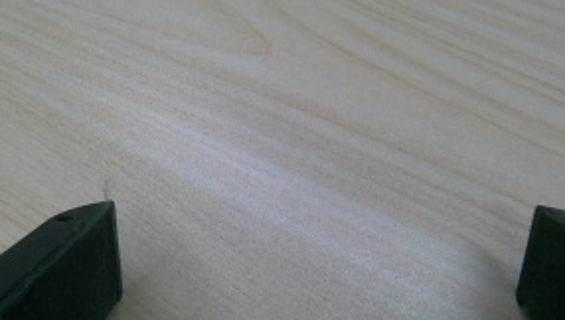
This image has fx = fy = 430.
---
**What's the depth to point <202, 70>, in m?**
about 0.131 m

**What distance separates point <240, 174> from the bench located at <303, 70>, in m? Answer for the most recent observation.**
about 0.040 m

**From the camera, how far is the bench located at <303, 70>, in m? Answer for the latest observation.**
about 0.132 m

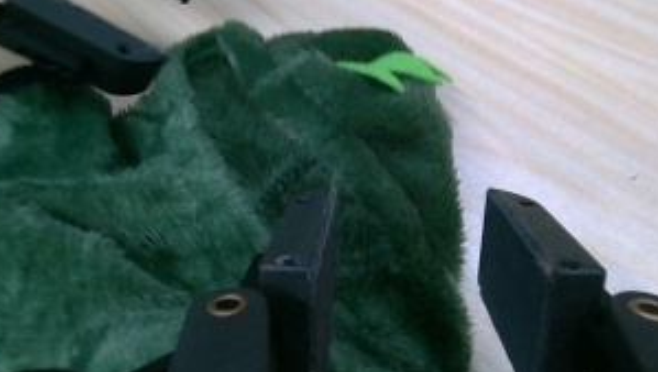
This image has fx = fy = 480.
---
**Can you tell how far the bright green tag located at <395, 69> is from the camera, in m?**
about 0.139 m

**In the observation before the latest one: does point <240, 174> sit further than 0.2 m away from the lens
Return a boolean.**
false

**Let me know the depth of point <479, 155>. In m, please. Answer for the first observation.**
about 0.118 m

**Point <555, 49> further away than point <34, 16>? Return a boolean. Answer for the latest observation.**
true

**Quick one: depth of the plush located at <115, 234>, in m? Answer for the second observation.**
about 0.128 m

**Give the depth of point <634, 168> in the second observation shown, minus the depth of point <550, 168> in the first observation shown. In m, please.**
0.031 m

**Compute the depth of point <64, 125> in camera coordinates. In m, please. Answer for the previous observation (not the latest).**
about 0.120 m

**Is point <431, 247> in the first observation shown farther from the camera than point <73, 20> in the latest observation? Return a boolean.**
false

